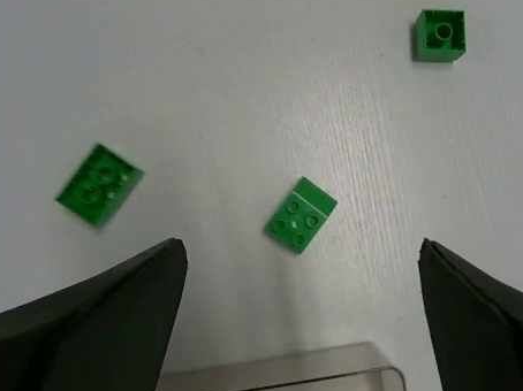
the green brick at column 439, row 41 est. width (inches): 1.4
width of the green lego at column 98, row 188 (inches): 1.4
Euclidean the green lego at column 98, row 188–the green brick at column 439, row 41 (inches): 10.2
the green brick at column 439, row 41 camera range (inches): 12.9
